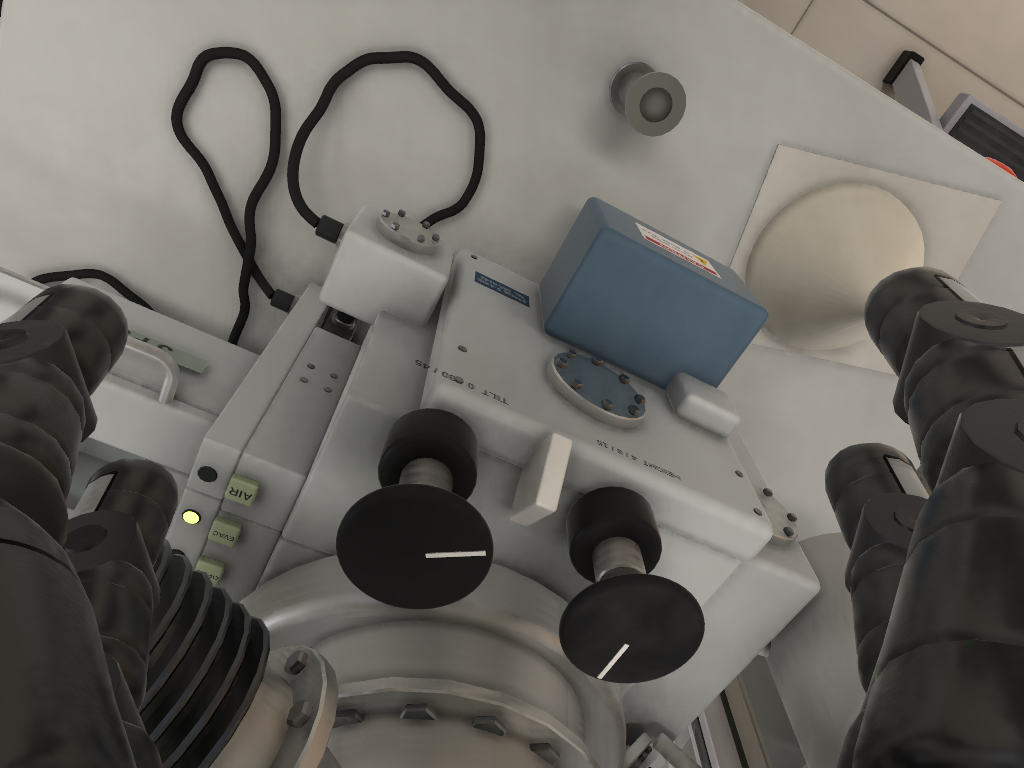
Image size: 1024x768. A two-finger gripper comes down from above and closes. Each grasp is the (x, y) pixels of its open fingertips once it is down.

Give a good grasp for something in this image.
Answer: [[620, 138], [674, 57]]

